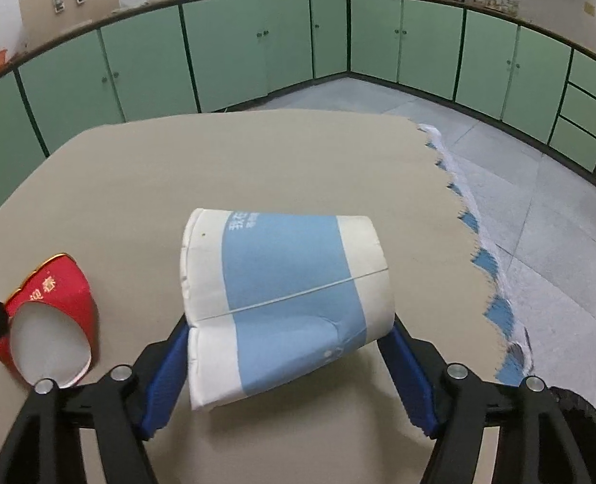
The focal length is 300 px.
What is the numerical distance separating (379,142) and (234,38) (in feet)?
5.17

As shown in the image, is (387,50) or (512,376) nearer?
(512,376)

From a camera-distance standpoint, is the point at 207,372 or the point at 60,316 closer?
the point at 207,372

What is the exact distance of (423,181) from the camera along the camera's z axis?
0.739 ft

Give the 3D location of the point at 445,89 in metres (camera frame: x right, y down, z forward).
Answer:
(1.038, -1.056, 1.664)

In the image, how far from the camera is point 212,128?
0.32 meters

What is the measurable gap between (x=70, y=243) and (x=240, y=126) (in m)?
0.22

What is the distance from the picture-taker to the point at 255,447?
0.346 feet

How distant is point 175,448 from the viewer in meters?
0.10

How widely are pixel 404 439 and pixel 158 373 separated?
0.11m

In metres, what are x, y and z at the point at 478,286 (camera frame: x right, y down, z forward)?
(0.110, 0.027, 0.154)

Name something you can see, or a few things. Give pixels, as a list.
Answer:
- dark round bin (585,431)

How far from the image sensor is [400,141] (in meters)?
0.27

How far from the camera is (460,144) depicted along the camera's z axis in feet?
4.42

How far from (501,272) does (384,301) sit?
0.12m

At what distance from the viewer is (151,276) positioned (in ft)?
0.57

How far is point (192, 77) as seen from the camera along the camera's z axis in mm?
1353

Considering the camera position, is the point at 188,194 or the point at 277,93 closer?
the point at 188,194
